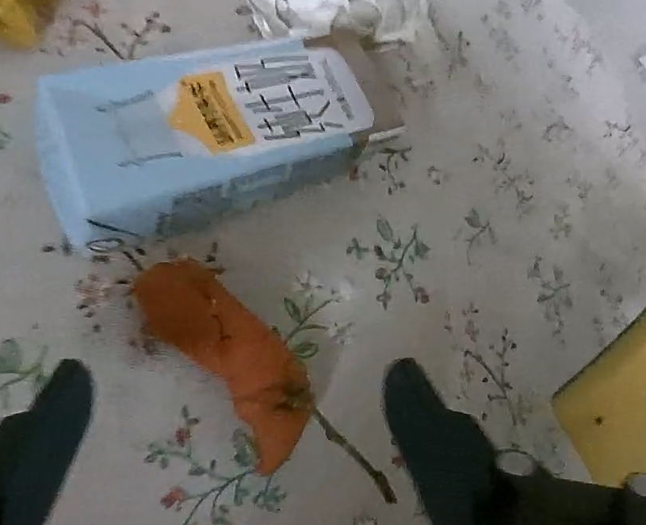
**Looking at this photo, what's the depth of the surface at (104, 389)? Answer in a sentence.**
Measured from the camera, the surface at (104, 389) is 13 centimeters away.

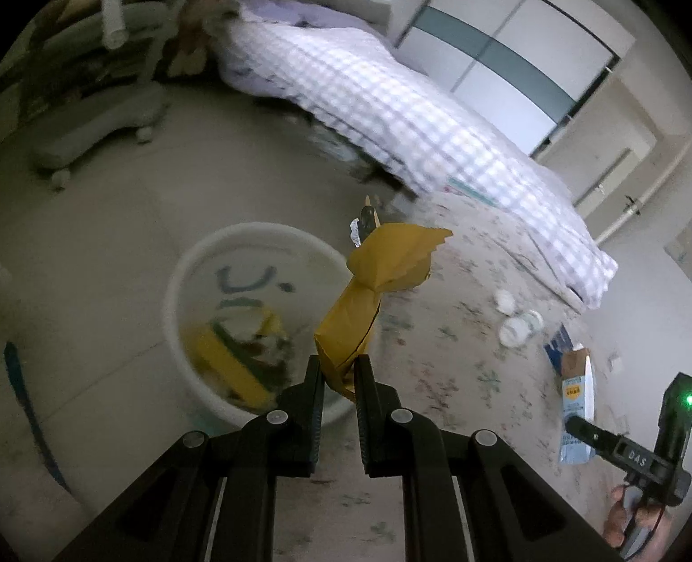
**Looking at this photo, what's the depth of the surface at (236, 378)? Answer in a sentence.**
Measured from the camera, the surface at (236, 378) is 23 centimeters away.

